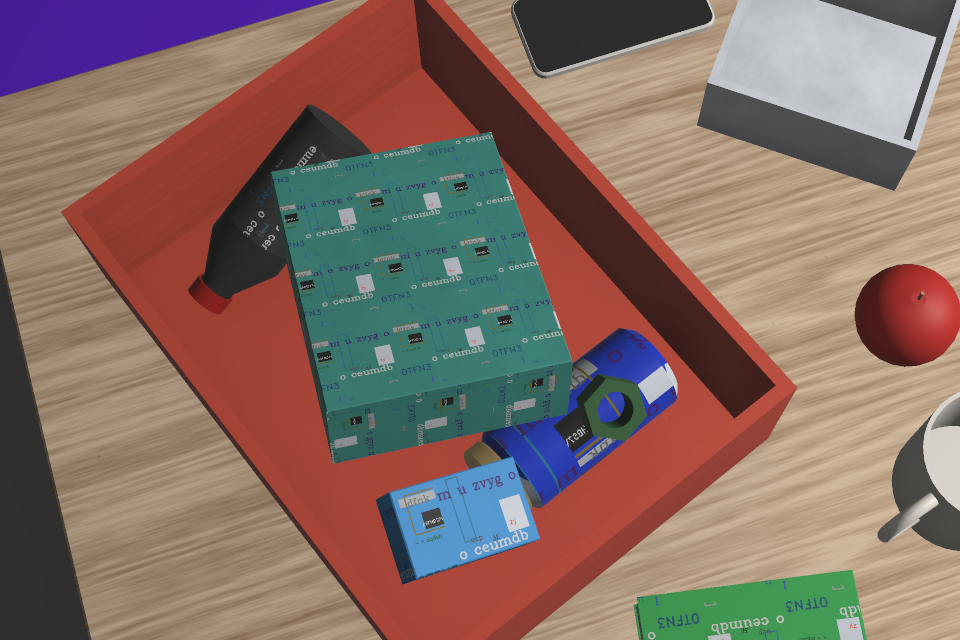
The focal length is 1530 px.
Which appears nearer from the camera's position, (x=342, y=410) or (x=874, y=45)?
(x=342, y=410)

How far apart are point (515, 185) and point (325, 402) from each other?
0.318 metres

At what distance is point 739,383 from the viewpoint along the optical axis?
1030 mm

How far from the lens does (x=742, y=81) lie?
1.179m

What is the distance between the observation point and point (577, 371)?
3.418 feet

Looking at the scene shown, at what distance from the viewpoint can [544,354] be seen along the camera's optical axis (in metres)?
0.920

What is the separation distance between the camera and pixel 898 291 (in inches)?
41.39

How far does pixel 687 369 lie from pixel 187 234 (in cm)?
38.5

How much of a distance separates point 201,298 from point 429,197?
8.11 inches

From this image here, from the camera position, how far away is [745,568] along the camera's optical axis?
3.455 feet

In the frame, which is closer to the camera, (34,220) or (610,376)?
(610,376)

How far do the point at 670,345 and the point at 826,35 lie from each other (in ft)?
0.945

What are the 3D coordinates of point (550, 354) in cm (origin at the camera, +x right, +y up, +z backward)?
(4.3, -2.1, -92.0)

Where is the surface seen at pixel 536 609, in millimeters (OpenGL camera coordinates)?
(36, -184, -973)

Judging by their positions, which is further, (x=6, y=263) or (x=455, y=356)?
(x=6, y=263)

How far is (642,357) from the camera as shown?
1036 millimetres

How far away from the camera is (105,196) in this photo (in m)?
1.028
